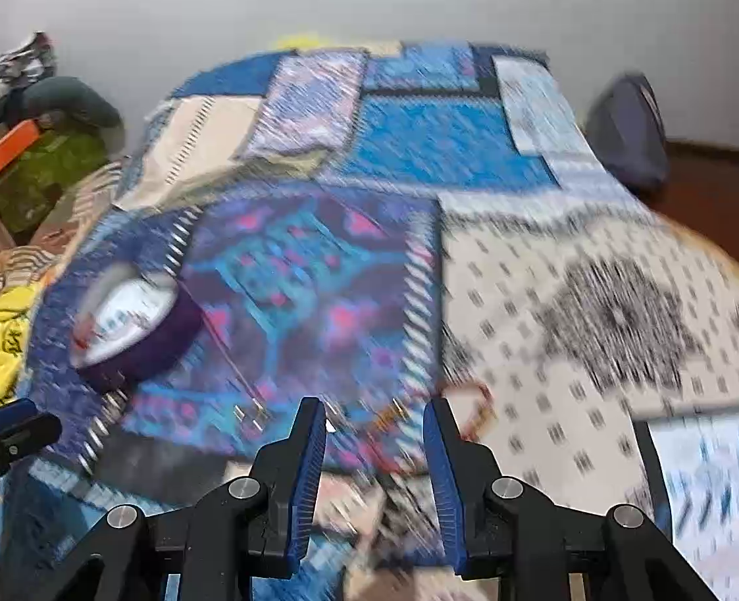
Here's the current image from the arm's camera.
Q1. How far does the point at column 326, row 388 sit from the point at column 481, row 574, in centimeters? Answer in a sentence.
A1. As the crow flies, the point at column 481, row 574 to the point at column 326, row 388 is 17.6 centimeters.

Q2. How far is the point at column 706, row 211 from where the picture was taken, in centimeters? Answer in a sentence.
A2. Seen from the camera, the point at column 706, row 211 lies at a depth of 107.4 centimeters.

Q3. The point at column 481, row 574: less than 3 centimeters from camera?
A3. nope

